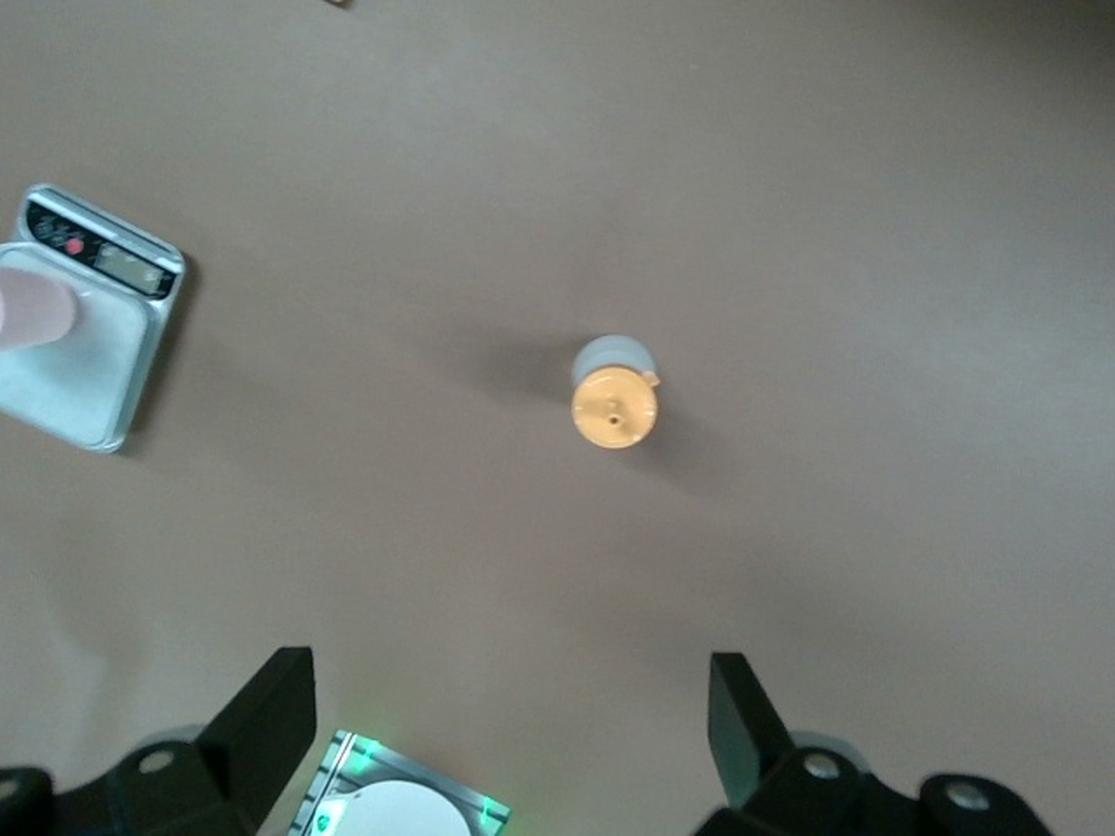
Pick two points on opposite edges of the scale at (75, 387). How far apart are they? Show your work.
True span: about 19.9 cm
Edge pixels: (32, 424), (109, 214)
Apparent span = sqrt((109 - 32)^2 + (424 - 214)^2) = 224 px
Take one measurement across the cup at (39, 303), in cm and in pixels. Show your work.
True span: about 5.6 cm
Edge pixels: (39, 274), (39, 343)
Apparent span = 343 - 274 = 69 px
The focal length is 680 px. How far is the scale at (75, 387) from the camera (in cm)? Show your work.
Distance from the camera = focal length * true span / apparent span = 680 * 19.9 / 224 = 60.4 cm
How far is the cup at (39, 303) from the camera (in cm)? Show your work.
Distance from the camera = focal length * true span / apparent span = 680 * 5.6 / 69 = 55.2 cm
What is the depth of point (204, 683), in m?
0.679
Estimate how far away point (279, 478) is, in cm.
62.8
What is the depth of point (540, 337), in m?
0.583
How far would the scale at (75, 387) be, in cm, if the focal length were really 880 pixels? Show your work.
Distance from the camera = focal length * true span / apparent span = 880 * 19.9 / 224 = 78.2 cm
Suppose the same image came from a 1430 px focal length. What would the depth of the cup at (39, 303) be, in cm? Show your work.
Distance from the camera = focal length * true span / apparent span = 1430 * 5.6 / 69 = 116.1 cm
